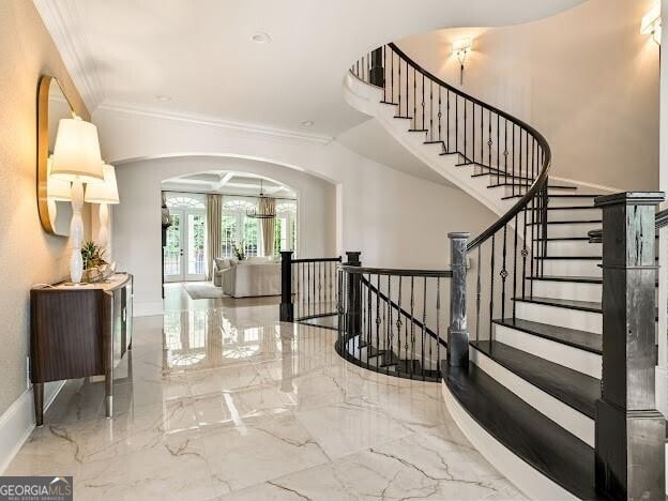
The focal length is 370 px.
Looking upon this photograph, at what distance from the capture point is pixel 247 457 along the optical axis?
1.92 m

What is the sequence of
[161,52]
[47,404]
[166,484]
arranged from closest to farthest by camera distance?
[166,484] → [47,404] → [161,52]

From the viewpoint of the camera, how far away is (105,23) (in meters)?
3.03

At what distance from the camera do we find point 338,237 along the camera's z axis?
6.66 meters

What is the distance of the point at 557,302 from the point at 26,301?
12.0 feet

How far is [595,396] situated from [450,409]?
2.83 ft

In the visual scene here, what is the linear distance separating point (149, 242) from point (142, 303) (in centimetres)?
102

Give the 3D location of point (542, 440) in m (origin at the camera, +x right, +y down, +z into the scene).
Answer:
(0.99, 0.90, 1.76)

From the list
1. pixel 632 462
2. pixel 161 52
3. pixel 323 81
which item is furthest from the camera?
pixel 323 81

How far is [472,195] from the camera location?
493cm

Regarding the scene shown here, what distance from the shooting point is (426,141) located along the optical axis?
5.11 meters

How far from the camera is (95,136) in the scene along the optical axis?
2526 millimetres

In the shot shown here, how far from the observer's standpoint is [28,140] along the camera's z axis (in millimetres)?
2327

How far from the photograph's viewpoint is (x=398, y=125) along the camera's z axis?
5.05 meters

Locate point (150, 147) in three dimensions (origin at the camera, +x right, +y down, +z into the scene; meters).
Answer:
(-2.52, -1.42, 5.09)

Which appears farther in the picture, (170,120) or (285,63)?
(170,120)

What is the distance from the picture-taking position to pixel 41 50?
2.65 meters

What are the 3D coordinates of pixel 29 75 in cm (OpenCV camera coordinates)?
(-193, -111, 236)

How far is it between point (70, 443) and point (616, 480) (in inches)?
103

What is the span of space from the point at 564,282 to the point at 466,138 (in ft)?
11.1

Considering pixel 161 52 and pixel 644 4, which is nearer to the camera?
pixel 161 52

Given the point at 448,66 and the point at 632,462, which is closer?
the point at 632,462

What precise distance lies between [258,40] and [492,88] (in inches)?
164
